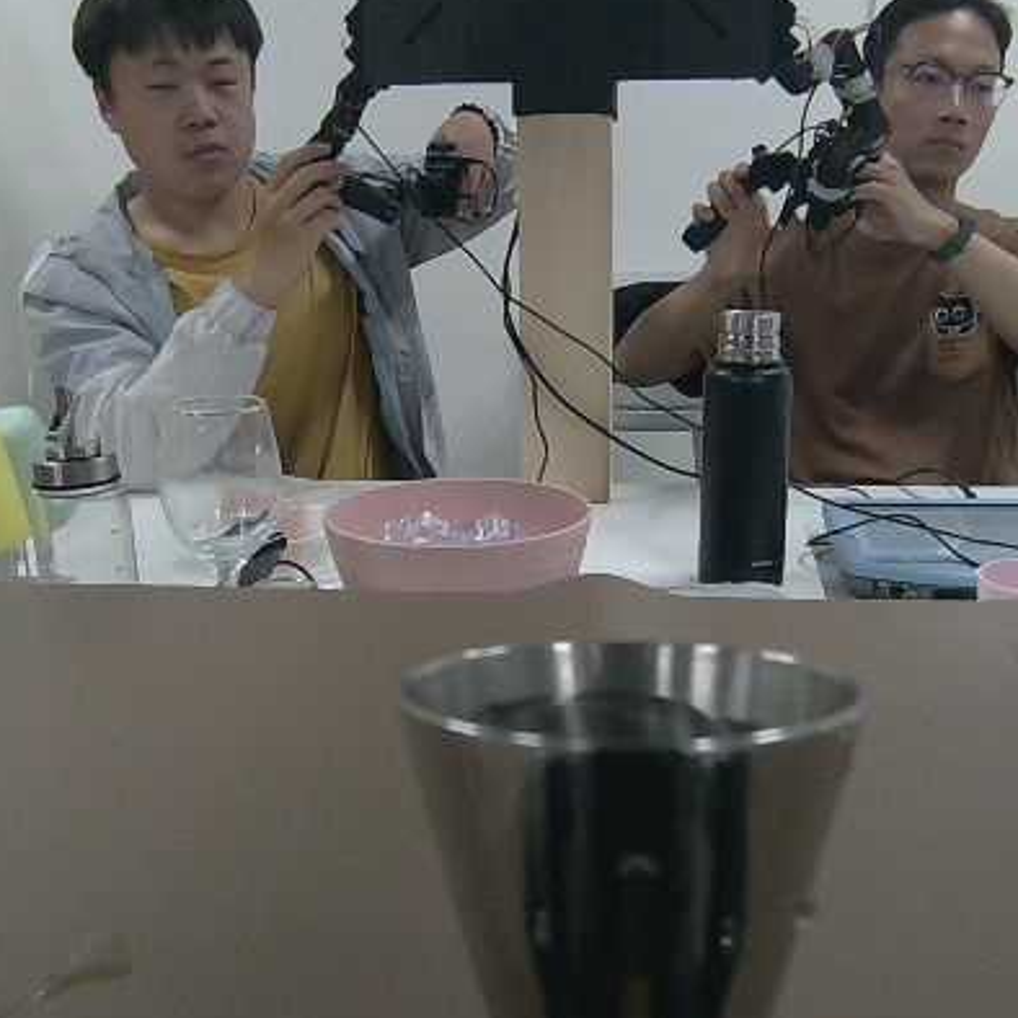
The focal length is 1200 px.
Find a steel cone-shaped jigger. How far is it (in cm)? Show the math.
Location: (631, 794)
Endpoints: (448, 870), (812, 870)
Apparent size = 812 - 448 = 364 px
Physical size ≈ 4.0 cm
Distance = focal length · physical size / apparent size = 1200 · 4.0 / 364 = 13.2 cm
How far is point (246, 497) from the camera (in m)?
0.751
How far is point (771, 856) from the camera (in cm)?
12.8
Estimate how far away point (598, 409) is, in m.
1.244
